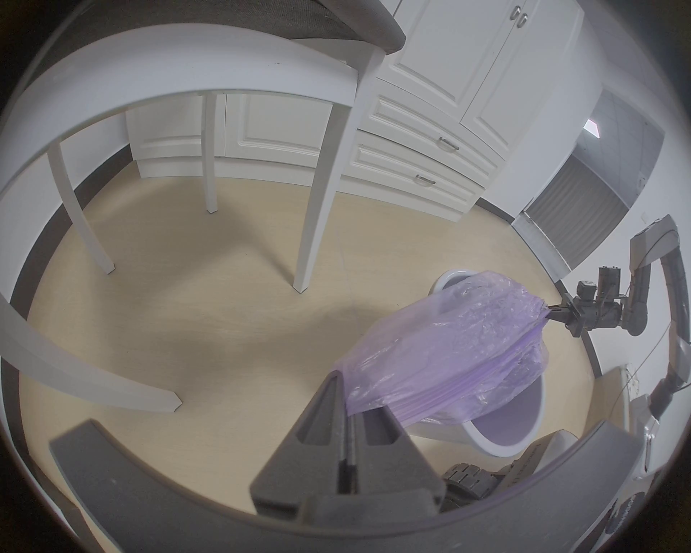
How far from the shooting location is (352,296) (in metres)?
0.45

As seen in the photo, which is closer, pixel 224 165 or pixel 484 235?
pixel 224 165

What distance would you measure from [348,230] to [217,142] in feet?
1.80

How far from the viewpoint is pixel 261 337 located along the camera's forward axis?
32.2cm

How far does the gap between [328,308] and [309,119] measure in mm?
583

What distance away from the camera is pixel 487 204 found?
1591 millimetres

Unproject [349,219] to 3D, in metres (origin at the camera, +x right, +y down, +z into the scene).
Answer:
(0.015, -0.206, 0.645)

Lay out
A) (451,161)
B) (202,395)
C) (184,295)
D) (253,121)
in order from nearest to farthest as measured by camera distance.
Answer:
(202,395) < (184,295) < (253,121) < (451,161)

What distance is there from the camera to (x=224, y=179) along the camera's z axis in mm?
572

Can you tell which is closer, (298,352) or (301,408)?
(301,408)

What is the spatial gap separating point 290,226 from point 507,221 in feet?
8.65

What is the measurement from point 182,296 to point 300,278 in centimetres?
25.5

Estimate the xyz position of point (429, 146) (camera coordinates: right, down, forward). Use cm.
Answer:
(32.7, -51.1, 59.9)

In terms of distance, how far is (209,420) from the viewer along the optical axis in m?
0.21

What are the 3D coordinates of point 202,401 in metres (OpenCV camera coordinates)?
(-0.232, 0.203, 0.221)

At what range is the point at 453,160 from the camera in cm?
65.0

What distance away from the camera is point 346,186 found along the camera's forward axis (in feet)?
2.40

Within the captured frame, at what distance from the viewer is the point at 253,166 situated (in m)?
0.58

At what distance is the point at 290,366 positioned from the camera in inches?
12.17

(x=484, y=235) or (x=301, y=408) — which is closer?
(x=301, y=408)

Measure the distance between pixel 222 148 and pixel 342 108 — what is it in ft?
1.96

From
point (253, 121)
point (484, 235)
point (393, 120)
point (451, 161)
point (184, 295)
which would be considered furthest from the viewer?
point (484, 235)

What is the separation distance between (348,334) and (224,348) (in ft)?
0.80
